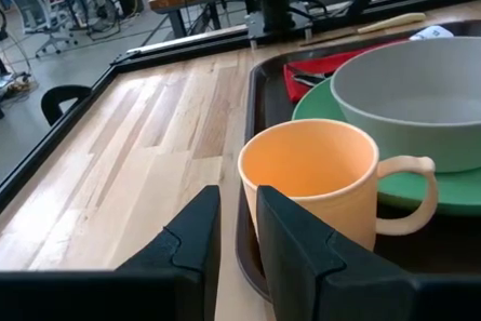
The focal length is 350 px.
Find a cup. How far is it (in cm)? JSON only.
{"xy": [310, 157], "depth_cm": 25.3}
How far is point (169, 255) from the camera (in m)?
0.06
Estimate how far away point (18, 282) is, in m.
0.04
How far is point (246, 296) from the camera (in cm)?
24.5
